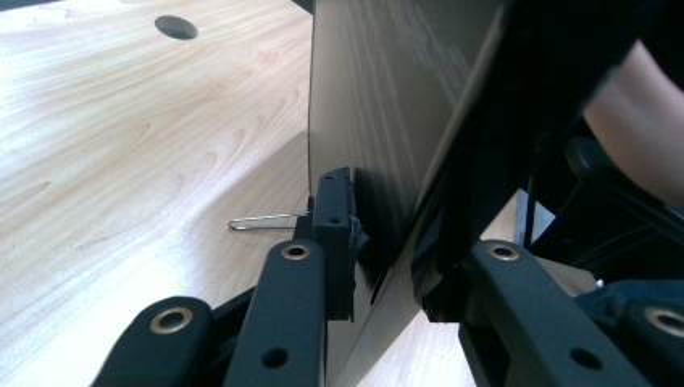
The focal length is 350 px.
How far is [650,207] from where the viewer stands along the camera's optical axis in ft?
1.386

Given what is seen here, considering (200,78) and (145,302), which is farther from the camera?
(200,78)

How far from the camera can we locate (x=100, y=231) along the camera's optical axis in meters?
0.257

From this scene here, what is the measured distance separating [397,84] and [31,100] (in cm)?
35.7

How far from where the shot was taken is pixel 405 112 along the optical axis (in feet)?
0.235

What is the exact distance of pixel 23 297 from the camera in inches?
8.47

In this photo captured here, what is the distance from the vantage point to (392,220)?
7.8cm

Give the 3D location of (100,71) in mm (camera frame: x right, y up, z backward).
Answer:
(-239, 121, -346)

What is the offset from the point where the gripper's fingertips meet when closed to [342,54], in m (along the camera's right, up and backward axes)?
(-0.009, 0.076, -0.061)

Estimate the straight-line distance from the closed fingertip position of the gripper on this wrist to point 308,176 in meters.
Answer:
0.267

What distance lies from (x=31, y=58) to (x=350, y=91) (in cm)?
34.6

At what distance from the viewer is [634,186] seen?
0.427m

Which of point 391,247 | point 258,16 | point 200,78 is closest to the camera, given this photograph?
point 391,247

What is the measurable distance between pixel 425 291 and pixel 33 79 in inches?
15.40

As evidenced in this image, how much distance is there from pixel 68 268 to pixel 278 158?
203 millimetres

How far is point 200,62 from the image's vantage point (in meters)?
0.416

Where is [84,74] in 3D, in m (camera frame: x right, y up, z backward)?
(-0.247, 0.114, -0.334)

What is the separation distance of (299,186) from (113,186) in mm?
163

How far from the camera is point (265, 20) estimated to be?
1.752 ft

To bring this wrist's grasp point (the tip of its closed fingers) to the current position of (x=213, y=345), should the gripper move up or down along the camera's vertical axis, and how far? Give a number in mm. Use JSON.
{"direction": "down", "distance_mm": 21}

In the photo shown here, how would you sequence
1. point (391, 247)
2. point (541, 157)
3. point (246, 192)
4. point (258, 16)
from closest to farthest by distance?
point (541, 157)
point (391, 247)
point (246, 192)
point (258, 16)

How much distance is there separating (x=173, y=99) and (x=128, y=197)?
0.131m

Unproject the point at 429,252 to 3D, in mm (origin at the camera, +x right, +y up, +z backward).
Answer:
(19, -12, -72)

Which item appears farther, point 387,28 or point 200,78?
point 200,78

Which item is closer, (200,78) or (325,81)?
(325,81)

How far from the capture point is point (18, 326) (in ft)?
0.677

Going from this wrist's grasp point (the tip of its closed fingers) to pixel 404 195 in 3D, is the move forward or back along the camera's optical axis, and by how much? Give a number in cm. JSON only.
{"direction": "back", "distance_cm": 4.0}
